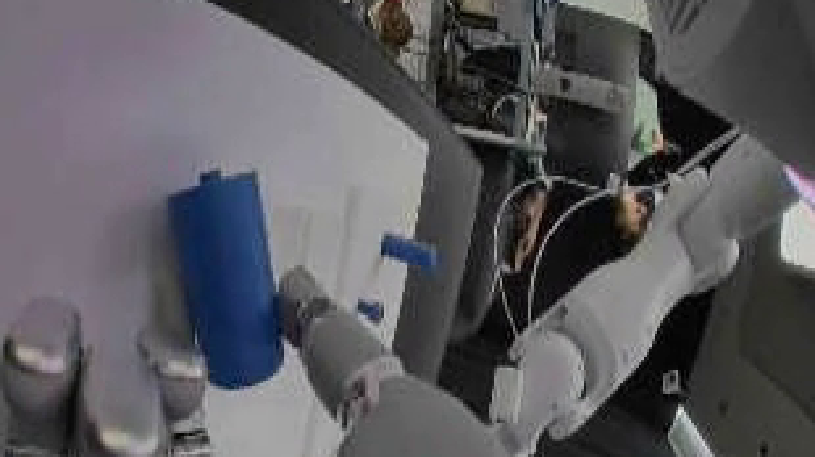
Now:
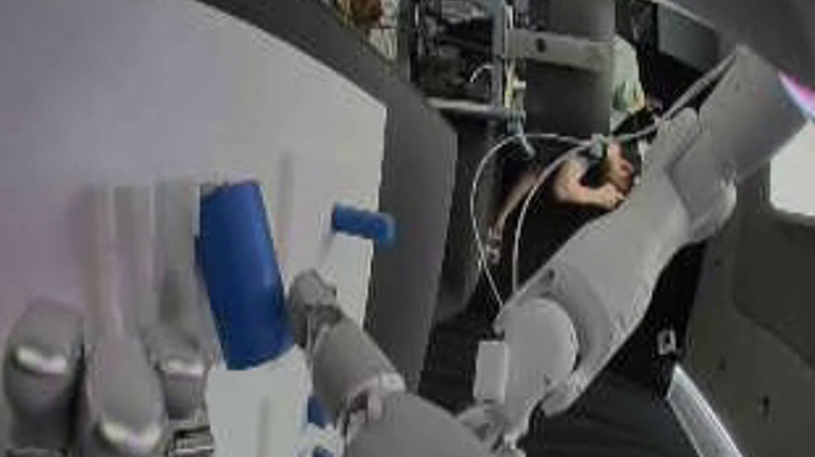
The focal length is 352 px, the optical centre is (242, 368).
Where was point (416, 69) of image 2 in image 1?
[442, 94]
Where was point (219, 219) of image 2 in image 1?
moved
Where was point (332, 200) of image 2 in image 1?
[383, 230]
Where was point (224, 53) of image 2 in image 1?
[315, 98]
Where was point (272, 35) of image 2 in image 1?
[348, 82]
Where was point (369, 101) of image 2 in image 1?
[414, 140]
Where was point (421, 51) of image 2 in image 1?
[449, 77]
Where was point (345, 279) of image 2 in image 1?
[387, 304]
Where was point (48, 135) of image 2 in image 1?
[187, 152]
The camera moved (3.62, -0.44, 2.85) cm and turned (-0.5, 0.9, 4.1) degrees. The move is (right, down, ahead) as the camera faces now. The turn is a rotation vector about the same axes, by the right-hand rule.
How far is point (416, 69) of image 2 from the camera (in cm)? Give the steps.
In image 1: (442, 94)
Lens distortion: too large to triangulate
Estimated depth ≈ 101.7 cm
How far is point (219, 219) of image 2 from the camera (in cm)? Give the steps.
In image 1: it moved, so can't triangulate
Estimated depth ≈ 13.4 cm
